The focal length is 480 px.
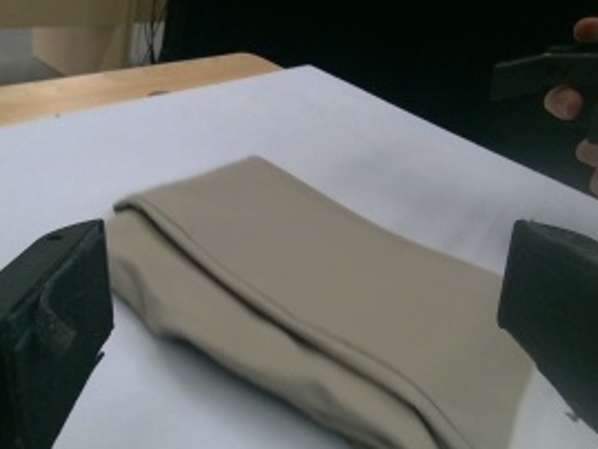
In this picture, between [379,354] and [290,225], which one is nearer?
[379,354]

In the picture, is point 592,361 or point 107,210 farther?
point 107,210

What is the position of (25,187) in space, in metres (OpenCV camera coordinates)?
(-0.171, -0.023, 0.287)

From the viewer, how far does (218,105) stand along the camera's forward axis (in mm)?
480

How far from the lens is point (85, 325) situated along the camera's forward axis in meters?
0.081

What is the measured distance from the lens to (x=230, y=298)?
0.260 m

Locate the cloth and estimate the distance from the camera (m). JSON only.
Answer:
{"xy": [319, 294], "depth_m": 0.286}

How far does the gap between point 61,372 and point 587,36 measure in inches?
15.88

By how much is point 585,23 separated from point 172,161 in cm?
31.5

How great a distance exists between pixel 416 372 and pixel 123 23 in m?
1.928

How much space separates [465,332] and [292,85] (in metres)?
0.386

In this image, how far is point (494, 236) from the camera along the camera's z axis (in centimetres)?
42.2

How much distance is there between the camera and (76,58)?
6.778 ft

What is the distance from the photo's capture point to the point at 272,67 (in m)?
0.691

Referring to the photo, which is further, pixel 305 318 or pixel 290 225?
pixel 290 225

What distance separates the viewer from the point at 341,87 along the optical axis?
633mm

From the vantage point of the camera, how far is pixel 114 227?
0.902 ft

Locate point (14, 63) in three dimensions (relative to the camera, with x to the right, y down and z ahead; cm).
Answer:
(-129.0, -73.2, 209.0)
